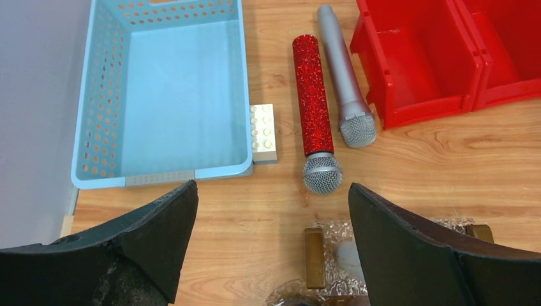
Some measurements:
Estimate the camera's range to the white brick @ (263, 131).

about 34.2 centimetres

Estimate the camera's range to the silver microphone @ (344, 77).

about 38.2 centimetres

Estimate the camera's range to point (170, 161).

about 39.7 centimetres

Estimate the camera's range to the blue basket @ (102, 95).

about 37.7 centimetres

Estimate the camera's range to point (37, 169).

about 37.7 centimetres

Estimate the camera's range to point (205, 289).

about 34.9 centimetres

